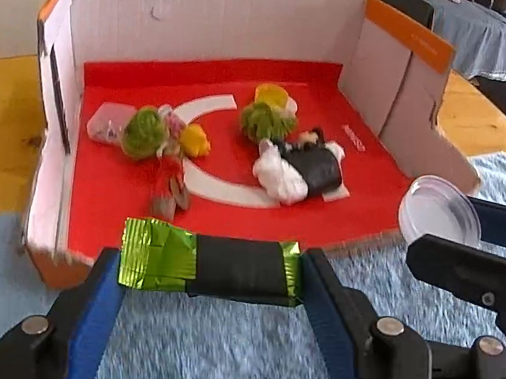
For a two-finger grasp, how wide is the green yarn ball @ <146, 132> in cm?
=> 2.7 cm.
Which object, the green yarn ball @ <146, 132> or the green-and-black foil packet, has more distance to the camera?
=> The green yarn ball.
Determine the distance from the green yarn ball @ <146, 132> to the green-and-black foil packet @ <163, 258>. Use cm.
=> 14.3 cm.
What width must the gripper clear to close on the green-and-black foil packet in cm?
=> 2.0 cm.
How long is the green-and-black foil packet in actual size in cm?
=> 5.8 cm.
